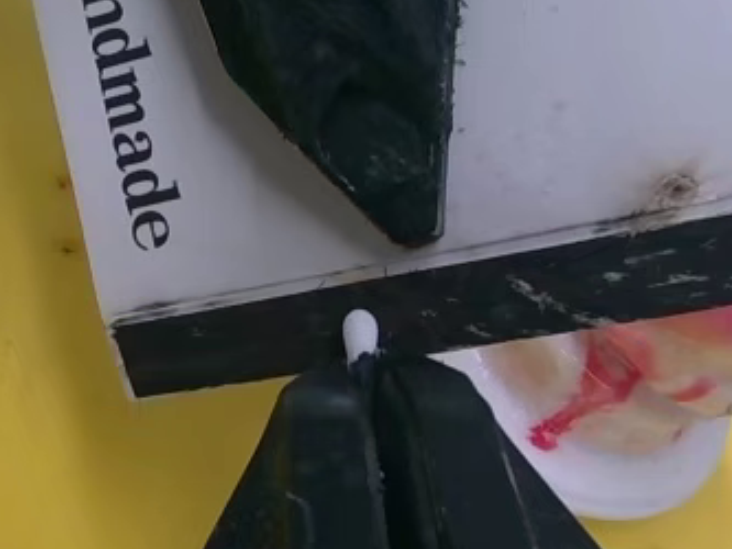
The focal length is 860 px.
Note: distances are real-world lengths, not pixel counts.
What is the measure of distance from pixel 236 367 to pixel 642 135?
0.189 feet

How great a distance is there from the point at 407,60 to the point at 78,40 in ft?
0.16

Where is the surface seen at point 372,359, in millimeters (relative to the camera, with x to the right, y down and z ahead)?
(1, 10, 100)

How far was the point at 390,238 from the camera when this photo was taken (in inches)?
4.06

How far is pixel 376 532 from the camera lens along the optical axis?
6.7 cm

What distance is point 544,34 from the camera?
0.10 m

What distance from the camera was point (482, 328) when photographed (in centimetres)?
10.7

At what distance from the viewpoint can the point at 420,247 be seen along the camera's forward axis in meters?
0.10

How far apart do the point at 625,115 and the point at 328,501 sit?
0.187ft

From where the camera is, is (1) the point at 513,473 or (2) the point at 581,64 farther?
(2) the point at 581,64

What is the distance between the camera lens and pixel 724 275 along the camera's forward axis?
100 mm

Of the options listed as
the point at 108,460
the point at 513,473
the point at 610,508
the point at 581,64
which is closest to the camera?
the point at 513,473

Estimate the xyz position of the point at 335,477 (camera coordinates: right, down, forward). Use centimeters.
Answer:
(-0.3, 1.7, 7.2)

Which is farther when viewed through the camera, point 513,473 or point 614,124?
point 614,124

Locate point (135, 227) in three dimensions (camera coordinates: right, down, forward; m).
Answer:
(-0.031, -0.006, 0.113)

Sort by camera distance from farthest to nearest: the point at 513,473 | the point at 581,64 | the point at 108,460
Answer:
the point at 108,460
the point at 581,64
the point at 513,473

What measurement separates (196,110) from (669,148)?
5.7cm

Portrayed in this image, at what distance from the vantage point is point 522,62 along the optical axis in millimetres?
100

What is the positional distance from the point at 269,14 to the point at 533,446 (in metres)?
0.13

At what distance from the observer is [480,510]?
0.07 m

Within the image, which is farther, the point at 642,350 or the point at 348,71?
the point at 642,350

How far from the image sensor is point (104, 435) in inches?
6.04

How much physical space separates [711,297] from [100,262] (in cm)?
7.7
